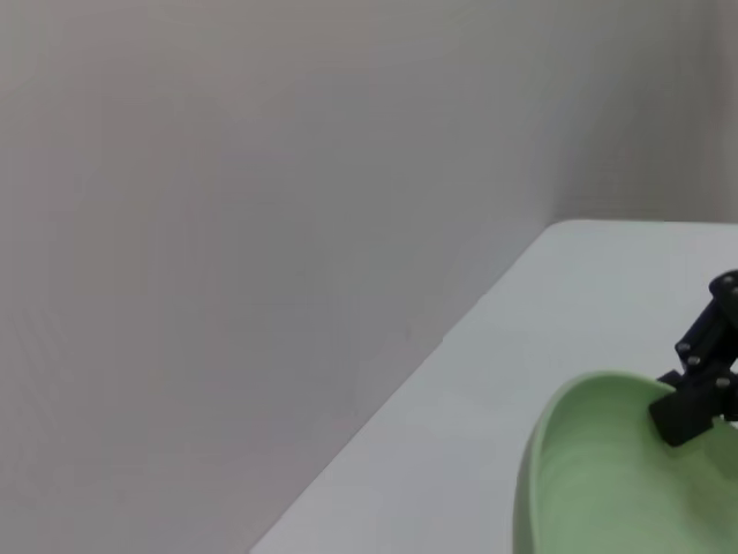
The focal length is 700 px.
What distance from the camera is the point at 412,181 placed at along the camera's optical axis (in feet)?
1.987

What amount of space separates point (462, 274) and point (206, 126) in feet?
1.064

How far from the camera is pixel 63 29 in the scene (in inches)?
14.60

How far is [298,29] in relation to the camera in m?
0.487

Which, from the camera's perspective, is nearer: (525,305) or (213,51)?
(213,51)

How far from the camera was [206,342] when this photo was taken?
18.37 inches

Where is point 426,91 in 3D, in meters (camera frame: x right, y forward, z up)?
(0.055, 0.601, 0.161)

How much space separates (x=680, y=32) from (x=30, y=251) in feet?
3.111

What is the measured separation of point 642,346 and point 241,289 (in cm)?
33.9

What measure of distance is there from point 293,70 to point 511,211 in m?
0.328

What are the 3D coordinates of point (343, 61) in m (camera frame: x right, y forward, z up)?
(-0.014, 0.524, 0.162)

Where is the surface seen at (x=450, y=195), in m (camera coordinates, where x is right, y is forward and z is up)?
(0.082, 0.650, 0.078)

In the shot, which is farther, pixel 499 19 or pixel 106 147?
pixel 499 19

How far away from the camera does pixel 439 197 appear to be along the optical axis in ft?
2.098

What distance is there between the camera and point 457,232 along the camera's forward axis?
2.195 feet

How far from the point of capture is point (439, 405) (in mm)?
599

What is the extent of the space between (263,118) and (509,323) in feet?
1.065

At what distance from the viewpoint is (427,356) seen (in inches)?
26.02

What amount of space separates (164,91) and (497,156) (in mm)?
379

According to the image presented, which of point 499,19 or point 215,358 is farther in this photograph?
point 499,19

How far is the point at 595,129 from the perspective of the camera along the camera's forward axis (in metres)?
0.849
